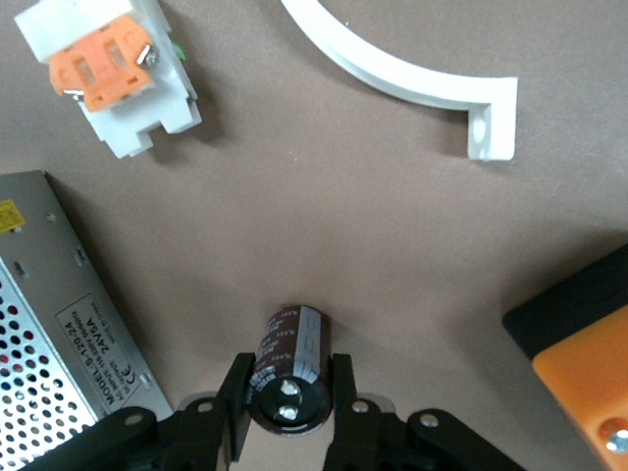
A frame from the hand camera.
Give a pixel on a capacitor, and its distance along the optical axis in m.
[290, 373], 0.13 meters
